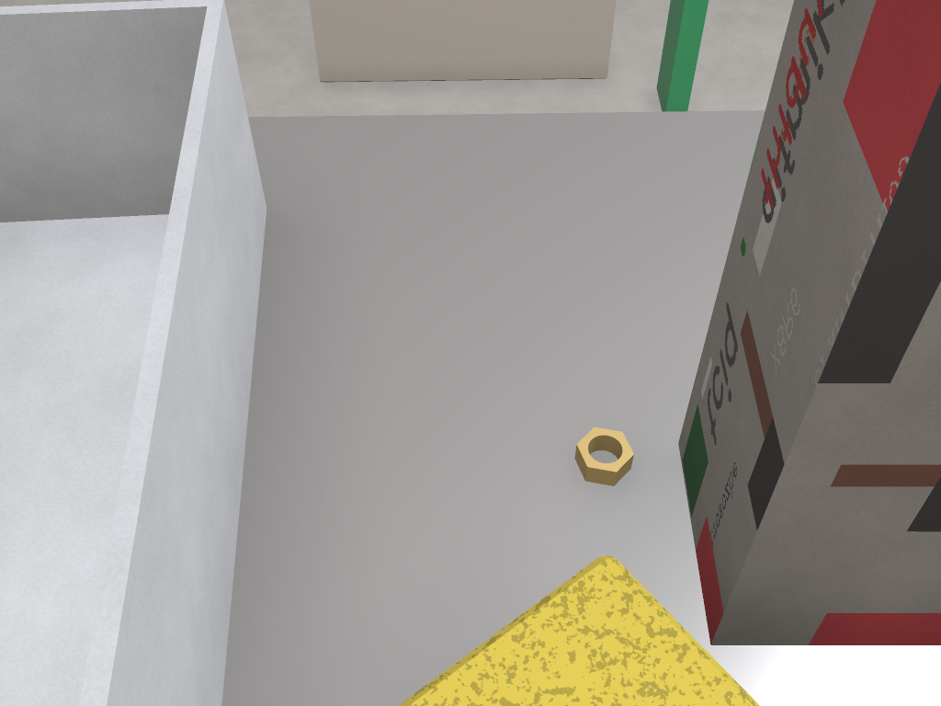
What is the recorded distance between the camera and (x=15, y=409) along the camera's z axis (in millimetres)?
274

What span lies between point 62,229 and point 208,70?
0.099 meters

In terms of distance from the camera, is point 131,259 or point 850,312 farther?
point 131,259

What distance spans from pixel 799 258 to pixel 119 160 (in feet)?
0.713

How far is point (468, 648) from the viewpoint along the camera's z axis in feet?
0.763

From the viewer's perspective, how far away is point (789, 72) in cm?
17.4

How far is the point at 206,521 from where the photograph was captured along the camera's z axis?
0.219 meters

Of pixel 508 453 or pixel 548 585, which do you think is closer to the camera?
pixel 548 585

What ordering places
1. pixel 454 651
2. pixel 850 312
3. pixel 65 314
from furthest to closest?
pixel 65 314 > pixel 454 651 > pixel 850 312

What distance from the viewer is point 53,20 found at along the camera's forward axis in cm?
27.2

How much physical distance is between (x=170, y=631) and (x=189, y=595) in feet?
0.053

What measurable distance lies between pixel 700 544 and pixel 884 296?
111mm

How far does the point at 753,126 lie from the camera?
0.359 m

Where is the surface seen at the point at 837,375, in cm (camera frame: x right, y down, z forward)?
(5.7, 0.4, 15.8)

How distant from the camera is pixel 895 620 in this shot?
8.75 inches

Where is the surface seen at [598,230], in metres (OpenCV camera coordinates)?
(0.041, -0.039, 0.324)

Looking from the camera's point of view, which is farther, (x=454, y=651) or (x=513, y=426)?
(x=513, y=426)

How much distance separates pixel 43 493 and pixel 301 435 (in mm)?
66

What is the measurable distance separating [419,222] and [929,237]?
0.208 metres

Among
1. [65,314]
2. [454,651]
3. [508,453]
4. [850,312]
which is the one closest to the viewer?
[850,312]

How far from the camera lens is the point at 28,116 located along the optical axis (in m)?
0.294

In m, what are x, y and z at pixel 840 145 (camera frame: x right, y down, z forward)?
(0.055, -0.031, 0.150)

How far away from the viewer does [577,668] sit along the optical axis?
7.82 inches
